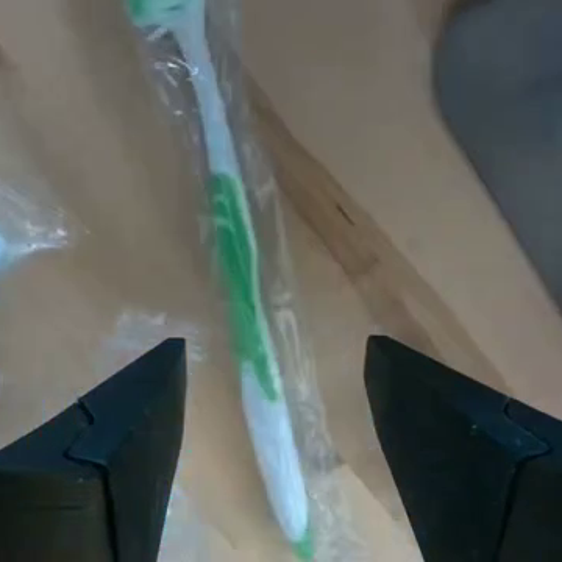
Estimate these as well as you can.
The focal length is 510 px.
What distance is the green-handled toothbrush from the robot's fingertips (inches)? Digits only.
Answer:
1.6
